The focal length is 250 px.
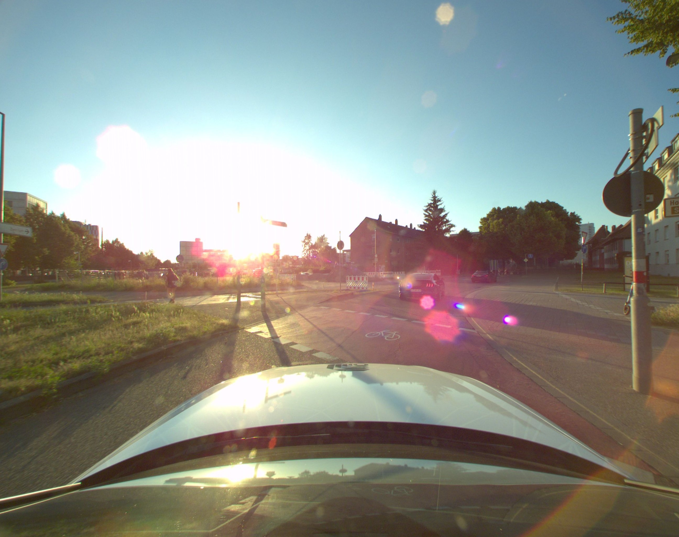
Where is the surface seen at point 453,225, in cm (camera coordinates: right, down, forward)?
(2384, -898, 5568)

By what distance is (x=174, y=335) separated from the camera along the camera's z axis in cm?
533

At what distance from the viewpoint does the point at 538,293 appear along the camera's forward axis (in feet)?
50.0

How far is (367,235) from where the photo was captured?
56642 millimetres

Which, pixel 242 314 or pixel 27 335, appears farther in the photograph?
pixel 242 314

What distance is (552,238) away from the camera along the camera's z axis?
3490 cm

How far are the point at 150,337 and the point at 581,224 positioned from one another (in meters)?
77.2

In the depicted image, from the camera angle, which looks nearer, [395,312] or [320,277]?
[395,312]

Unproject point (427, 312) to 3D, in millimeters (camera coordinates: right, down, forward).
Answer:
(2947, 1603, 8989)

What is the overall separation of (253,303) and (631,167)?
39.1ft

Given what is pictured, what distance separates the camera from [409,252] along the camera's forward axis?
6009cm

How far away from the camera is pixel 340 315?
870 centimetres

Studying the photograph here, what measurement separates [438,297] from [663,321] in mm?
6531

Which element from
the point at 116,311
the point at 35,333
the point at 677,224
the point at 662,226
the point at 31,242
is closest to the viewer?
the point at 35,333

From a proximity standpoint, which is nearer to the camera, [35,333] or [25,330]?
[35,333]

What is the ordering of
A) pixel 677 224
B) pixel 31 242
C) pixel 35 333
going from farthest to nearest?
pixel 31 242, pixel 677 224, pixel 35 333

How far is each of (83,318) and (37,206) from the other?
60.3 m

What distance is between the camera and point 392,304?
11.1 metres

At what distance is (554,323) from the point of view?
7.06 meters

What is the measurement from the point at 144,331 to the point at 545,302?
14.5m

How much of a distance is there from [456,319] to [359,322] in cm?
315

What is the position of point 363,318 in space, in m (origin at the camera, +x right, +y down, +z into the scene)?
(0.60, 1.59, 8.00)

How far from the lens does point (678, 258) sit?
84.4 ft
